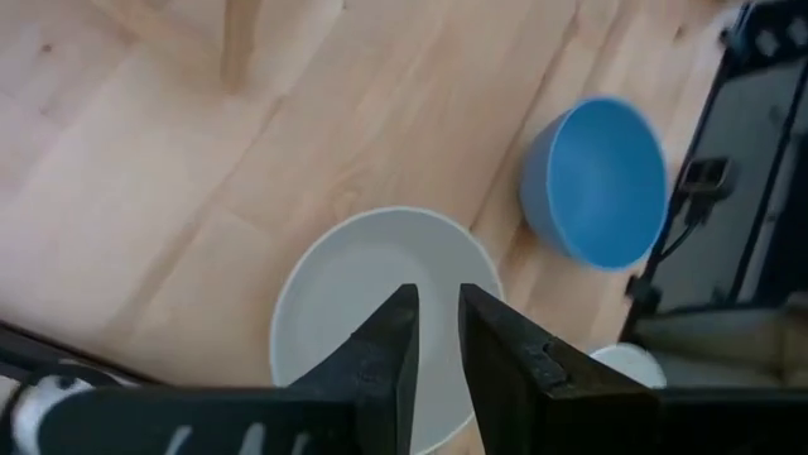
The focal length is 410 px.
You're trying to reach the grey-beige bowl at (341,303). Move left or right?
Left
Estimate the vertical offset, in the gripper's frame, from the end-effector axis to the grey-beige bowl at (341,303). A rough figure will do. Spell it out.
Ten centimetres down
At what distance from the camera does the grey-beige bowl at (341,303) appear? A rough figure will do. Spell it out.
Thirty-one centimetres
